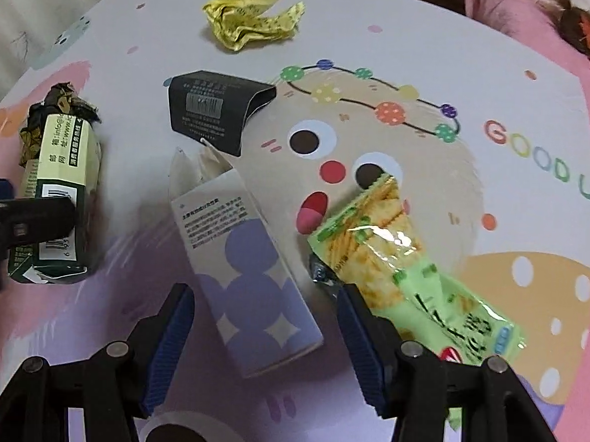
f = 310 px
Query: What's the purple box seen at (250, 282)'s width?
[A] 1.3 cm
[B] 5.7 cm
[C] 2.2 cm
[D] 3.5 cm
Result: D
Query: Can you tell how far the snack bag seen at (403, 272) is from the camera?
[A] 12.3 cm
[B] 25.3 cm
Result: A
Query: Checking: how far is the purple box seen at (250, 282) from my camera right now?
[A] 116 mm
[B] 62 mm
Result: A
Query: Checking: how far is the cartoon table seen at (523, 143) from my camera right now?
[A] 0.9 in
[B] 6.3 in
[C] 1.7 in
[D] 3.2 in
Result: B
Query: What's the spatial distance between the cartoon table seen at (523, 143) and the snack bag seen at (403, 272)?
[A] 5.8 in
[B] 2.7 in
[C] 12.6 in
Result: A
